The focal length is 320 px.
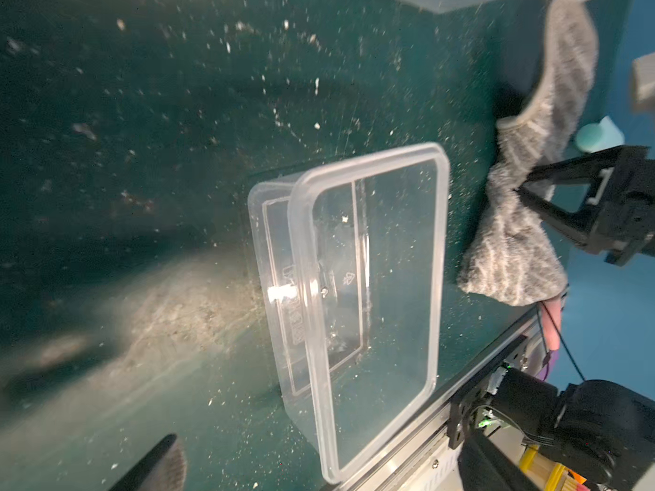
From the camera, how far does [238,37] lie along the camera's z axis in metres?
0.12

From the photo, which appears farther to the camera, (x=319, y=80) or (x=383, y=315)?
(x=383, y=315)

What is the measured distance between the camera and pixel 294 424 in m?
0.18

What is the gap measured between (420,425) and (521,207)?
0.21 meters

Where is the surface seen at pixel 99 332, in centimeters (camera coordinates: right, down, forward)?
(-8.0, 2.9, 10.8)

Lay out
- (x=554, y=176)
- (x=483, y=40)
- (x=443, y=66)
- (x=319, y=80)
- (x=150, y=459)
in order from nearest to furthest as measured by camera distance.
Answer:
1. (x=150, y=459)
2. (x=319, y=80)
3. (x=443, y=66)
4. (x=483, y=40)
5. (x=554, y=176)

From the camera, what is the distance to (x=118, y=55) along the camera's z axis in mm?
98

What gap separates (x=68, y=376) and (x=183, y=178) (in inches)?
2.94

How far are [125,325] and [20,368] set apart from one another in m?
0.03

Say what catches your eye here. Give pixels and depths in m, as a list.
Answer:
- grey striped cloth (515, 237): 0.289 m

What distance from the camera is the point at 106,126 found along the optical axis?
0.10 metres

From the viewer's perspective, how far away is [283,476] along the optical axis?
0.615 feet

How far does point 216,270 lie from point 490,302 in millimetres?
321

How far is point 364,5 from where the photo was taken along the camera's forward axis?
156 mm

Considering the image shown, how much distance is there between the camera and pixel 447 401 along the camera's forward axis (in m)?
0.34

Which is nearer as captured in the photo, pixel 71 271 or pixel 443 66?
pixel 71 271

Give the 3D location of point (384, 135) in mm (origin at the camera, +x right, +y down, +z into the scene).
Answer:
(32, -57, 183)

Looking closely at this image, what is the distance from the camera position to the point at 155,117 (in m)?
0.11
